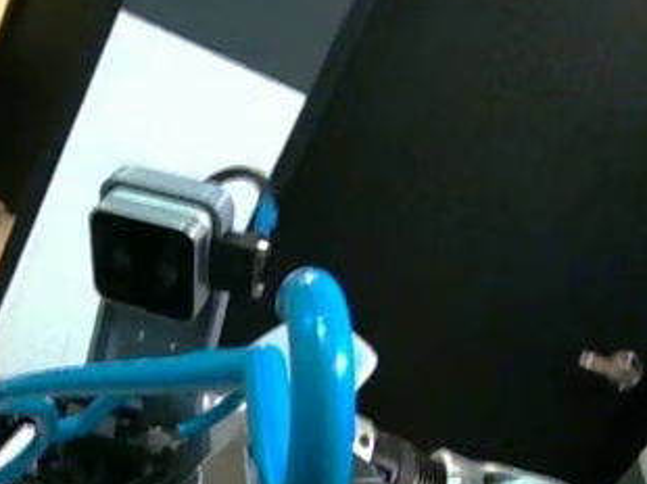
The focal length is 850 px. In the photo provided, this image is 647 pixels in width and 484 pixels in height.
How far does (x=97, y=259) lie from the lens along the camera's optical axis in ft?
0.951

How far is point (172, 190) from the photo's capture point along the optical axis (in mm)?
293

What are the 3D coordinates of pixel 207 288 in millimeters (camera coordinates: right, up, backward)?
(-39, -16, -282)

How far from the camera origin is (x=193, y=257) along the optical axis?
0.882 feet

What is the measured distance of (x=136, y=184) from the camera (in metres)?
0.293

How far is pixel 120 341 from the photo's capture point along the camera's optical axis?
297 millimetres

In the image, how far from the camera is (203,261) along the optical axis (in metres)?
0.274

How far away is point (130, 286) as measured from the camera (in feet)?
0.928

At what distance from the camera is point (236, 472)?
86mm

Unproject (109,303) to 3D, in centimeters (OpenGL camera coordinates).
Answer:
(-7.8, -2.2, -30.3)

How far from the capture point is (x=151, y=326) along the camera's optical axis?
291 millimetres
